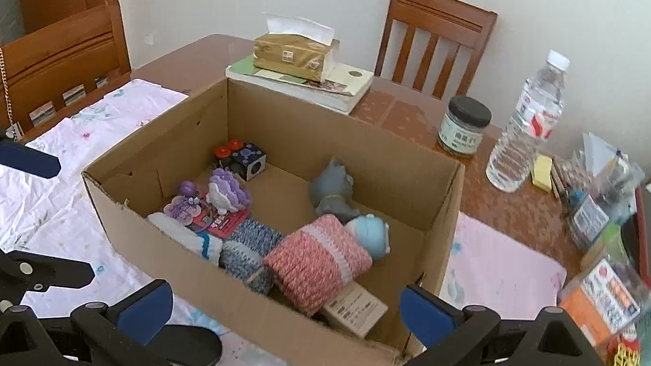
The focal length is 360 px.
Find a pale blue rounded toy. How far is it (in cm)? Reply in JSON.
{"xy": [370, 230], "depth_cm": 32.9}
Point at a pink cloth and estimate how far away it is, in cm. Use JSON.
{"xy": [319, 258], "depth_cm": 28.4}
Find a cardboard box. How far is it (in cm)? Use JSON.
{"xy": [410, 184], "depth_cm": 36.0}
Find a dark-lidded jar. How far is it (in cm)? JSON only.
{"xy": [460, 134], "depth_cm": 48.3}
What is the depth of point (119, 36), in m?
0.64
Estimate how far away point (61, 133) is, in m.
0.47
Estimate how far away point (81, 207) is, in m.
0.37
